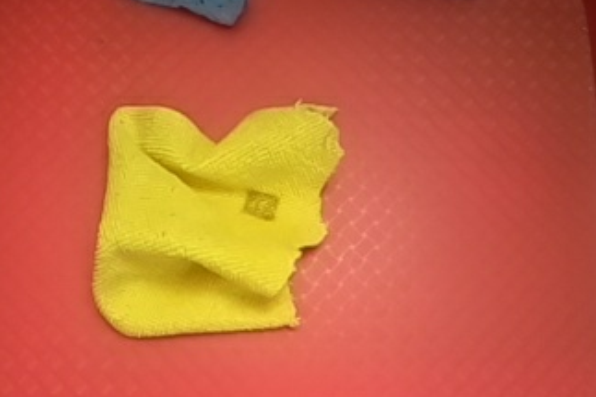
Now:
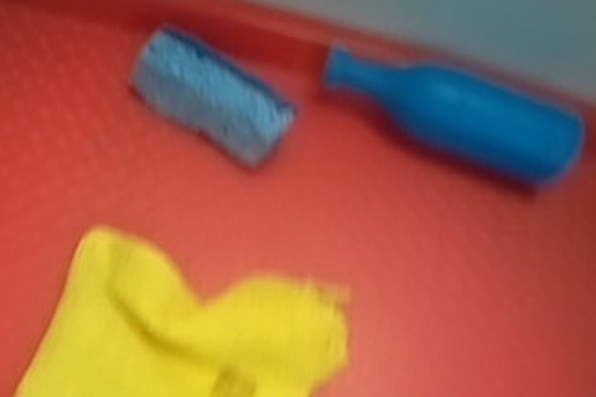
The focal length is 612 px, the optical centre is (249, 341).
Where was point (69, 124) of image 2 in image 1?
[73, 29]
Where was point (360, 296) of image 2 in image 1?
[344, 107]
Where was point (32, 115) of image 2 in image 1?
[41, 30]
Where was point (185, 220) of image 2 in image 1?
[187, 82]
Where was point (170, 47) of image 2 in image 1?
out of view
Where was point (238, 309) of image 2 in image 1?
[249, 136]
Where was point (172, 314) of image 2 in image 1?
[198, 154]
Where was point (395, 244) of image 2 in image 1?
[364, 58]
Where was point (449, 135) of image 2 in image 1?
out of view
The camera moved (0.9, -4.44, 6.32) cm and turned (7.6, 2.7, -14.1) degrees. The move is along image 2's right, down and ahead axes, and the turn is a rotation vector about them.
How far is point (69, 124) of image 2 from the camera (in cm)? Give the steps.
Match in image 1: (73, 29)
Lens distortion: too large to triangulate
Depth ≈ 26.0 cm
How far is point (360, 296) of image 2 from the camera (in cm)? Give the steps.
Match in image 1: (344, 107)
Lens distortion: small
With the camera's turn undone = (344, 107) rotated by (-7.6, -2.7, 14.1) degrees = (354, 222)
Disparity in y = 222 − 296 = -74 px
Pixels from centre = 222 − 341 = -119 px
Depth = (focal length × move down − pixels from centre × move ahead) ÷ disparity = (612 × (-4.44) − (-119) × 6.32) ÷ (-74) = (-2717.28 − (-752.08)) ÷ (-74) = -1965.2 ÷ (-74) = 26.6 cm
